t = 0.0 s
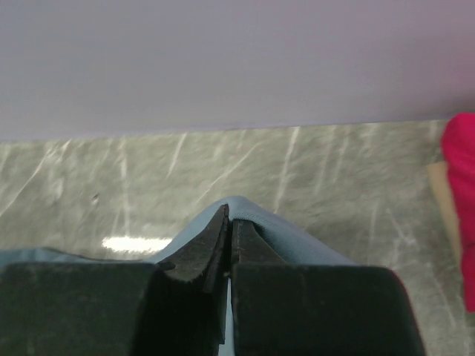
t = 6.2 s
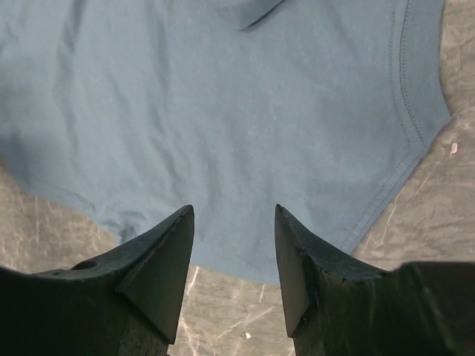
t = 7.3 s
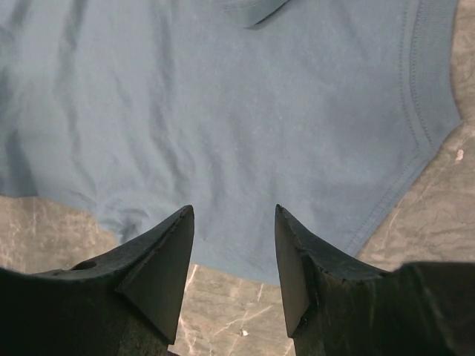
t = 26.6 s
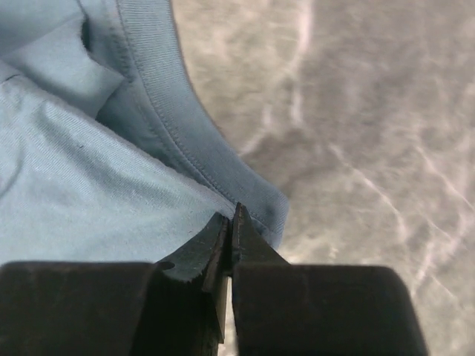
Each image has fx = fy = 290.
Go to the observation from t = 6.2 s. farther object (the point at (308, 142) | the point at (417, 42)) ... The point at (308, 142).
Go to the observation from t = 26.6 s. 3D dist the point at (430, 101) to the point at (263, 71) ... 0.095 m.
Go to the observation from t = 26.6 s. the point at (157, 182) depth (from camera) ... 0.148 m.
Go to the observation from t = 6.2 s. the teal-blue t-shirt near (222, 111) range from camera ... 0.263 m.
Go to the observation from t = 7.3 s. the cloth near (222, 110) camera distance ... 0.262 m.
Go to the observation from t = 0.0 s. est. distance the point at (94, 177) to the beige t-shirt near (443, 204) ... 0.435 m.
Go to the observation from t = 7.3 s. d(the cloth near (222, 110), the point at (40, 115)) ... 0.276 m.
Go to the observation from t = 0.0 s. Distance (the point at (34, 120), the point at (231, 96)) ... 0.263 m.
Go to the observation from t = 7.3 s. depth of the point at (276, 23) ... 0.224 m.
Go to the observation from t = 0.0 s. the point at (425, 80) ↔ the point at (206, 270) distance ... 0.293 m.
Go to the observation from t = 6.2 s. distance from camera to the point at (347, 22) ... 0.204 m.
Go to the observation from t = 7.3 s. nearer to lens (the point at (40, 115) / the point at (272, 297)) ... The point at (272, 297).
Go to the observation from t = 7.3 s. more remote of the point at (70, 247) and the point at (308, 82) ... The point at (70, 247).
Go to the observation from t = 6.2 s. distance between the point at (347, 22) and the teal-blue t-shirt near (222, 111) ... 0.121 m.
